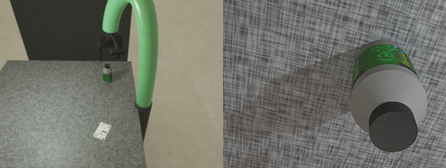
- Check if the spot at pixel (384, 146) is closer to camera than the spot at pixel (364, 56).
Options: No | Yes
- Yes
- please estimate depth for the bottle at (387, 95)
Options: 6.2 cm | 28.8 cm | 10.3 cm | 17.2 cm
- 17.2 cm
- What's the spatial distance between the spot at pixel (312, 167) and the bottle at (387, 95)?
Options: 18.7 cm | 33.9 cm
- 18.7 cm
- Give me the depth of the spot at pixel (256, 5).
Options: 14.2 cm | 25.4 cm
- 25.4 cm
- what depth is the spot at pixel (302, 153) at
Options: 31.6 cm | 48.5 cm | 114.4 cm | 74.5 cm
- 31.6 cm
